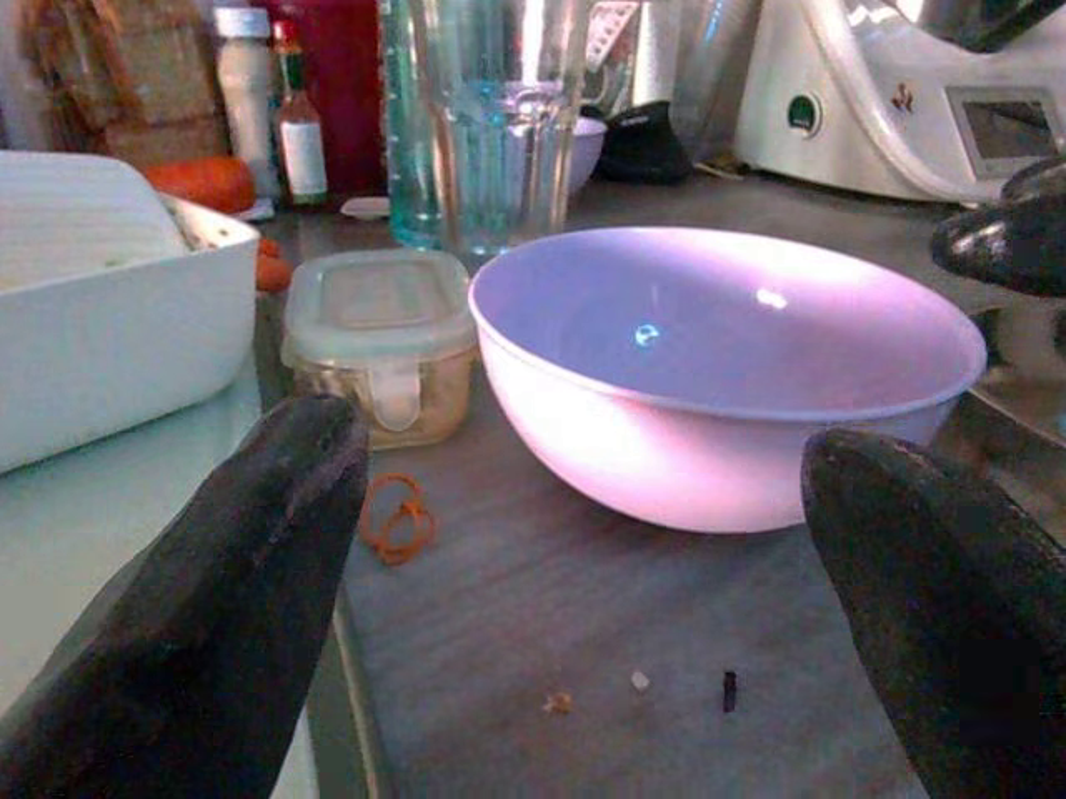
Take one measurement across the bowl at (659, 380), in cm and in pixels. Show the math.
Real size ≈ 12.3 cm
Opposite edges: (490, 380), (975, 380)
Apparent size = 975 - 490 = 485 px
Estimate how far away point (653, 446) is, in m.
0.162
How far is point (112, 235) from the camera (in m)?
0.251
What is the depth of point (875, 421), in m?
0.147
